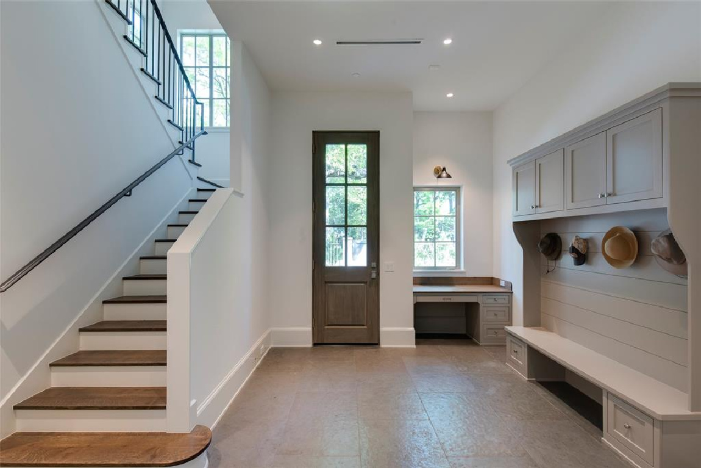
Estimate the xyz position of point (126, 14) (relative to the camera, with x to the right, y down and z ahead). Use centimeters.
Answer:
(-206, -201, 313)

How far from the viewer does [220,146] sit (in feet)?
16.8

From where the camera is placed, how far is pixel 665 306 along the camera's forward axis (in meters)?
2.22

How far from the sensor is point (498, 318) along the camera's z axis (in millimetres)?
4406

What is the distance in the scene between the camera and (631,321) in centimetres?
250

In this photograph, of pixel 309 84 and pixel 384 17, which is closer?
pixel 384 17

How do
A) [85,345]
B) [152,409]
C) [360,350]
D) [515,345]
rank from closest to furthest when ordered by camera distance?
[152,409], [85,345], [515,345], [360,350]

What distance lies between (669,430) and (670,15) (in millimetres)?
2555

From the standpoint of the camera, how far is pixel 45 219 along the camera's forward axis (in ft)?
7.22

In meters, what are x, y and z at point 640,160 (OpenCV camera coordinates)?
(1.74, -0.44, 2.04)

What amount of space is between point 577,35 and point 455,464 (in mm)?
3659

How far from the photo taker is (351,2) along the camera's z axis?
8.90 ft

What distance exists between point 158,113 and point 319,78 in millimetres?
1802

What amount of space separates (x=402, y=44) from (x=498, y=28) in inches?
33.3

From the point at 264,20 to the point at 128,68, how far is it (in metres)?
1.33

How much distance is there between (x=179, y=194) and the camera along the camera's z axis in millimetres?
4066

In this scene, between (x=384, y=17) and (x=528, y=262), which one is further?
(x=528, y=262)

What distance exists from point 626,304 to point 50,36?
446 cm

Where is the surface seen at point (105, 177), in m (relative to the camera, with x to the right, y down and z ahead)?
(-1.99, -0.46, 2.77)

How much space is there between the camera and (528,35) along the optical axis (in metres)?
3.11

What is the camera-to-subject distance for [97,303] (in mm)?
2684

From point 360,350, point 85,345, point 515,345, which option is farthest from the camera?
point 360,350

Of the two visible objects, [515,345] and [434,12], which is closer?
[434,12]
